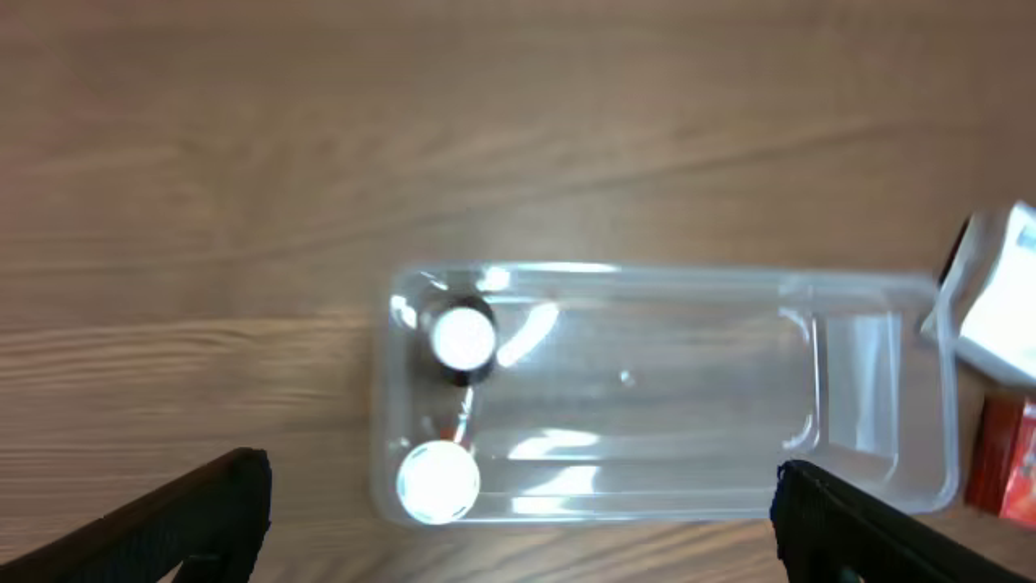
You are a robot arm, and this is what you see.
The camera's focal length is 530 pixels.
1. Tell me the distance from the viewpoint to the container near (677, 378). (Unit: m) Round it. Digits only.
0.38
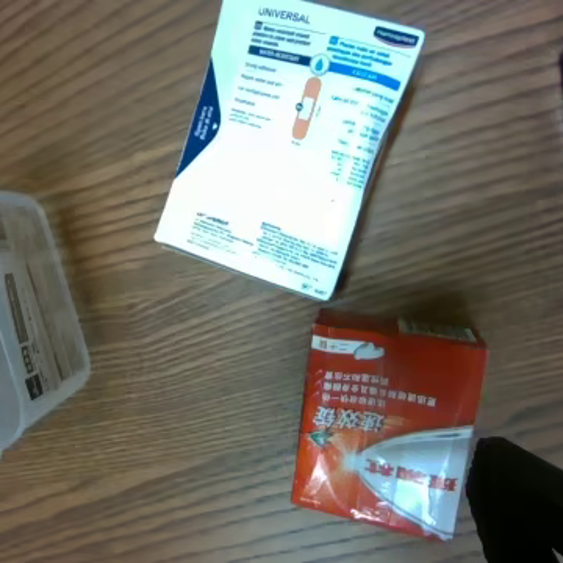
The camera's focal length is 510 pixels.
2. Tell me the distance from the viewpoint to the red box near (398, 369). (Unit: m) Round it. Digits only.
0.21
